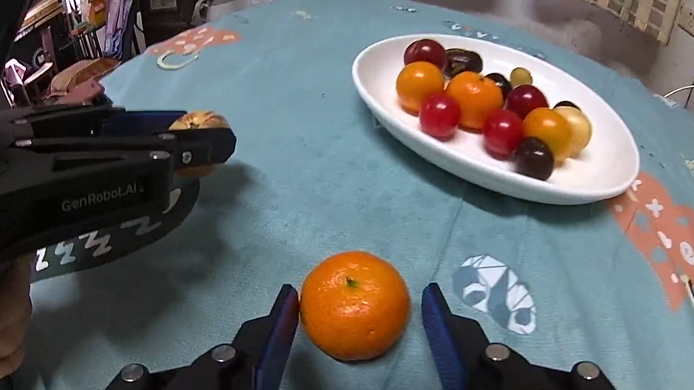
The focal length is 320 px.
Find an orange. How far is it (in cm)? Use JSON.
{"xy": [354, 297], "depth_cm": 11.1}
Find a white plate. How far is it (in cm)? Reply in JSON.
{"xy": [602, 173], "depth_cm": 19.4}
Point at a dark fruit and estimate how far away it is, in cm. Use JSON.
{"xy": [533, 157], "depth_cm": 17.5}
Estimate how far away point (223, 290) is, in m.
0.141
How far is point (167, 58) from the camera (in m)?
0.325
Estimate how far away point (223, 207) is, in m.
0.175
